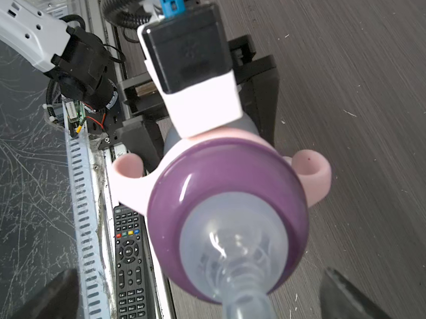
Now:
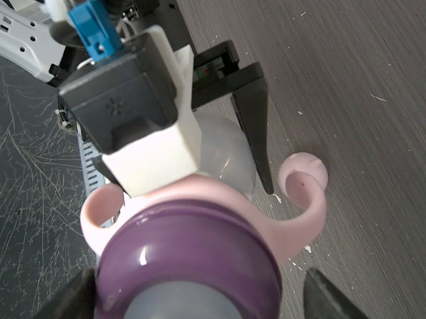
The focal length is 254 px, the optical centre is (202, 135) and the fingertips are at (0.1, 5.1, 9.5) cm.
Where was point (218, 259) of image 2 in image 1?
[264, 176]
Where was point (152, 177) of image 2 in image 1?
[203, 119]
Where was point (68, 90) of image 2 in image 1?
[155, 29]
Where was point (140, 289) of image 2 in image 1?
[197, 201]
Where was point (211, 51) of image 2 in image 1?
[233, 43]
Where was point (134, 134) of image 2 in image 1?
[195, 78]
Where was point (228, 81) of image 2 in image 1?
[246, 68]
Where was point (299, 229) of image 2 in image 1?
[314, 184]
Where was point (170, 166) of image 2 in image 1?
[220, 110]
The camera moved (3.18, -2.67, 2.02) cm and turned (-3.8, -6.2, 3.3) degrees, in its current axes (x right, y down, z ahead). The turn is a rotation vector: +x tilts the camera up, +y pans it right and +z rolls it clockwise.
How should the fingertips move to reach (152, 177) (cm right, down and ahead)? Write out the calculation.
In image 1: (203, 119)
Lens distortion: small
Without the rotation = (203, 119) rotated by (3.8, 6.2, -3.3) degrees = (229, 101)
Parallax in x = 229 - 152 = 77 px
Pixels from centre = 229 - 202 = 27 px
Depth = (focal length × move right - pixels from centre × move ahead) / parallax = (254 × 3.18 - 27 × 2.02) / 77 = (807.72 - 54.54) / 77 = 753.18 / 77 = 9.8 cm
Right of the camera = (x - centre x) × depth / focal length = (152 - 202) × 9.8 / 254 = -1.9 cm
Down from the camera = (y - centre y) × depth / focal length = (177 - 135) × 9.8 / 254 = 1.6 cm
From the fingertips = (right, down, depth) - fingertips = (-1.9, 1.6, 9.8) - (0.1, 5.1, 9.5) = (-2.0, -3.5, 0.3) cm
Would the fingertips close on that exact spot? no
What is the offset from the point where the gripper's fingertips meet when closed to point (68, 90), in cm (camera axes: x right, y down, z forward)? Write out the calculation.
In image 1: (155, 29)
Lens distortion: small
Without the rotation = (155, 29) rotated by (3.8, 6.2, -3.3) degrees = (175, 13)
Parallax in x = 175 - 68 = 107 px
Pixels from centre = 175 - 202 = -27 px
Depth = (focal length × move right - pixels from centre × move ahead) / parallax = (254 × 3.18 - (-27) × 2.02) / 107 = (807.72 - (-54.54)) / 107 = 862.26 / 107 = 8.1 cm
Right of the camera = (x - centre x) × depth / focal length = (68 - 202) × 8.1 / 254 = -4.3 cm
Down from the camera = (y - centre y) × depth / focal length = (90 - 135) × 8.1 / 254 = -1.4 cm
From the fingertips = (right, down, depth) - fingertips = (-4.3, -1.4, 8.1) - (0.1, 5.1, 9.5) = (-4.4, -6.5, -1.4) cm
Would the fingertips close on that exact spot? no
